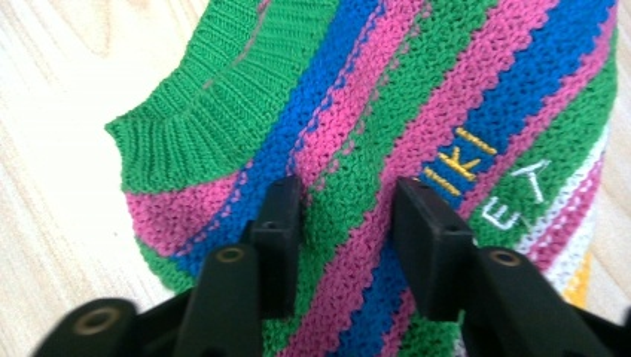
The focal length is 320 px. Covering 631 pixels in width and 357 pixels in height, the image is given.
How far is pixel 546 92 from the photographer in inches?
3.28

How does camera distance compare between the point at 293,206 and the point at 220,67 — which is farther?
the point at 220,67

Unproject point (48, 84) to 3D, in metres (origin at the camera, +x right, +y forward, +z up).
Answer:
(-0.096, 0.115, 0.034)

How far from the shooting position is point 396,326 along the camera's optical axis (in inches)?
3.33

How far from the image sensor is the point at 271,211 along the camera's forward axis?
74 millimetres

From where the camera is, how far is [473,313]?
0.062m

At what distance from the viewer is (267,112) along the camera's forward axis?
0.306 feet

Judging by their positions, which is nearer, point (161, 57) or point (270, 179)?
point (270, 179)

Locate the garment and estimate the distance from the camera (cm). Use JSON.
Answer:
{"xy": [415, 112], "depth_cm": 8.9}

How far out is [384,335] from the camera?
8.4cm

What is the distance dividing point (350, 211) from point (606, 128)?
71 mm

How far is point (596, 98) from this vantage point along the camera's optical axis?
83 millimetres

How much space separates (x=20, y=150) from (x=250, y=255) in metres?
0.107

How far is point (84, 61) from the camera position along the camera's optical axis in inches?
4.57

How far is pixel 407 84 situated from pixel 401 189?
0.030 m

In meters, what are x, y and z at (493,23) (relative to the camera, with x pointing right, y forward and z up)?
(0.047, 0.084, 0.041)
